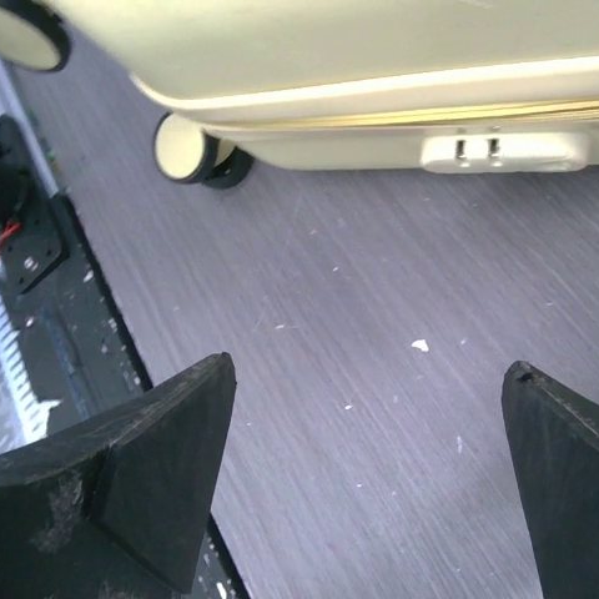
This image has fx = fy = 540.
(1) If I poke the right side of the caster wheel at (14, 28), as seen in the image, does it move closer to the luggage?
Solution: no
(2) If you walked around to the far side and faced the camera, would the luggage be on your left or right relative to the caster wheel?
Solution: left
